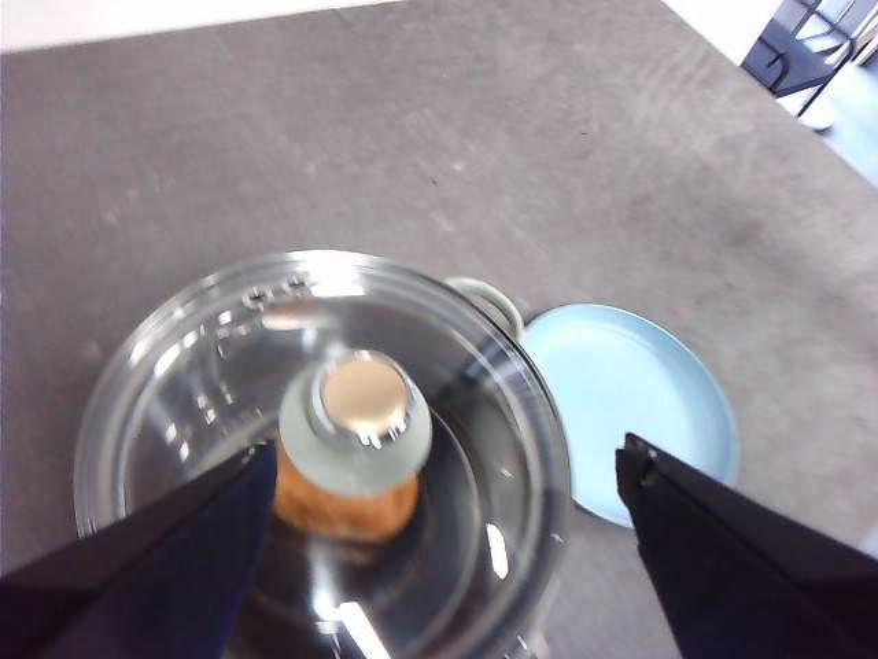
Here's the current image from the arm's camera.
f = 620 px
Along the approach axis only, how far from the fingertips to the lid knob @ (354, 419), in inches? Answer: 5.0 inches
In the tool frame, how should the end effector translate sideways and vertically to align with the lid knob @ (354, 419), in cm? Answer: Left: 4.1 centimeters, then down: 6.0 centimeters
